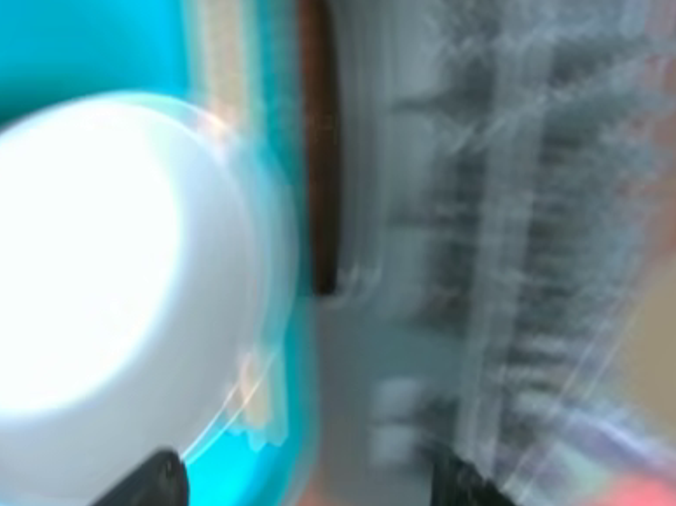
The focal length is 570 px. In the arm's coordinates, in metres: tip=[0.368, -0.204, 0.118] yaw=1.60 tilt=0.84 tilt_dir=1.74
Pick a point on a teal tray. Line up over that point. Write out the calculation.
Teal tray: pixel (74, 28)
Going straight down, the gripper lands at: (12, 293)
Error right in the picture ≈ 0.031 m
Error up in the picture ≈ 0.075 m
Picture right, in the arm's axes = (cos(yaw), sin(yaw)) = (cos(1.60), sin(1.60)) = (-0.029, 1.000)
Picture up, in the arm's axes = (-sin(yaw), cos(yaw)) = (-1.000, -0.029)
Move = error right × picture right + error up × picture up = 0.031 × (-0.029, 1.000) + 0.075 × (-1.000, -0.029) = (-0.076, 0.029) m
New position = tip + move = (0.368, -0.204) + (-0.076, 0.029) = (0.292, -0.175) m
Distance to move = √((-0.076)² + 0.029²) = 0.081 m
Lined up to begin with (within 0.02 m)? 0.081 ≥ 0.02, so no
